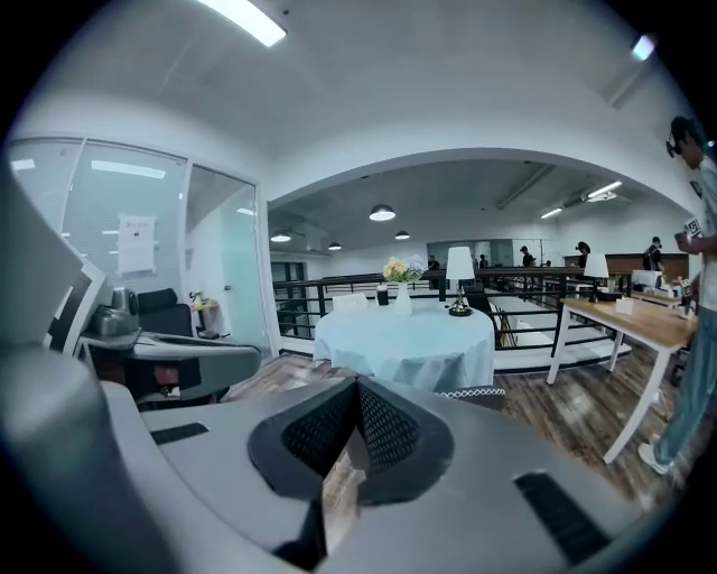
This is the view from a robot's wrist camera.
From the lens, the surface at (301, 144) is about 1.76 m away.
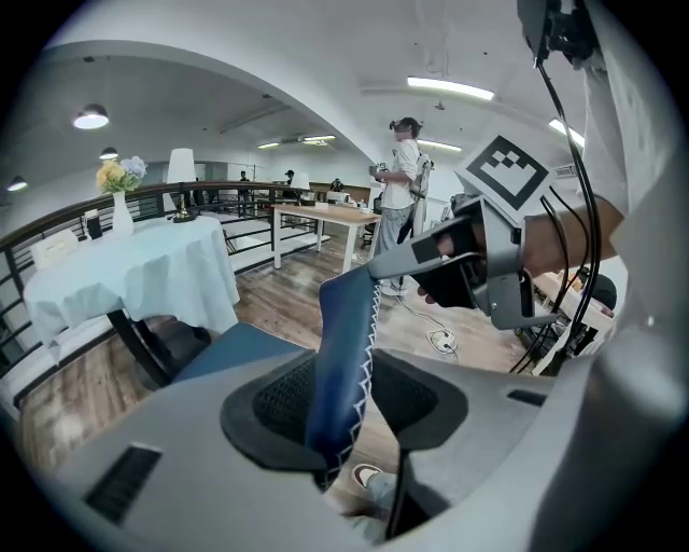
From the lens, the surface at (356, 125) is about 2.91 m away.
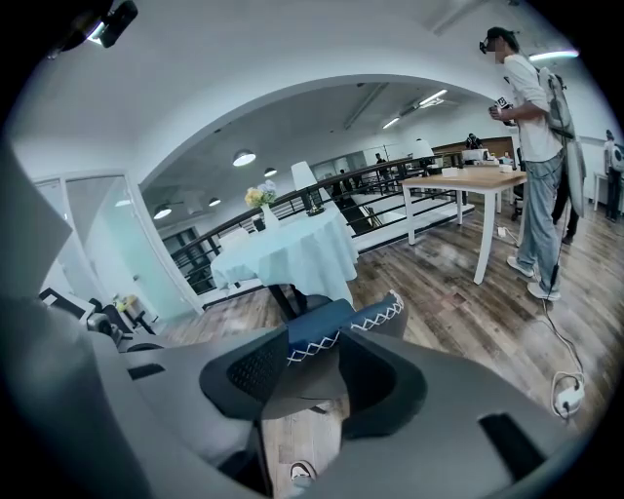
From the lens, the surface at (262, 255) is about 0.62 m away.
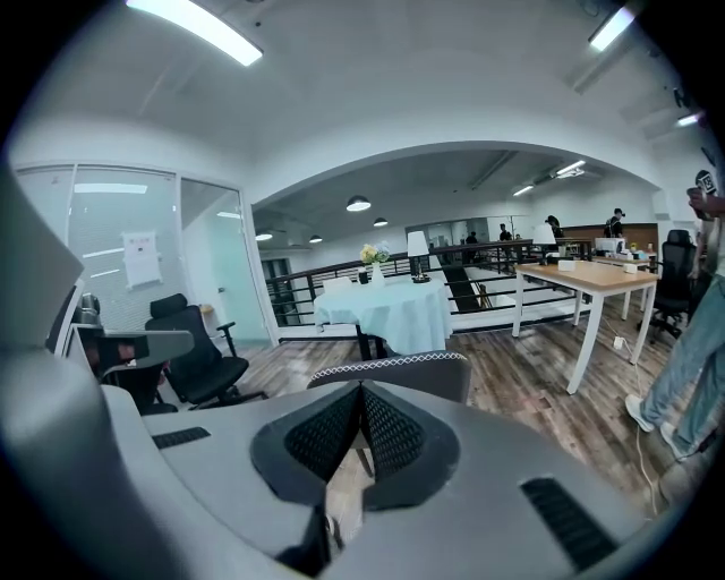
From the lens, the surface at (381, 296) is about 1.03 m away.
